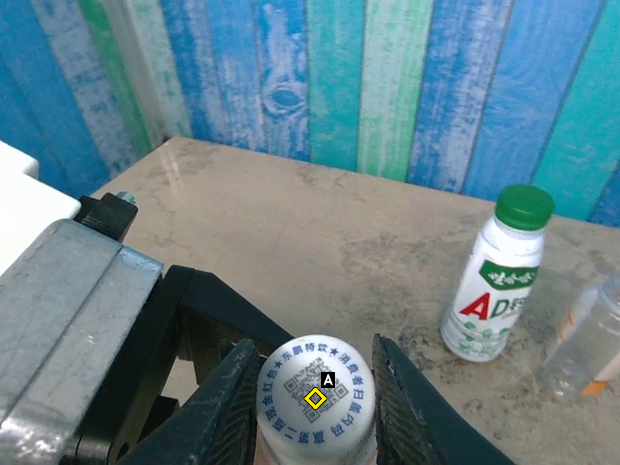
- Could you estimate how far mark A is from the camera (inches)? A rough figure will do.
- 3in
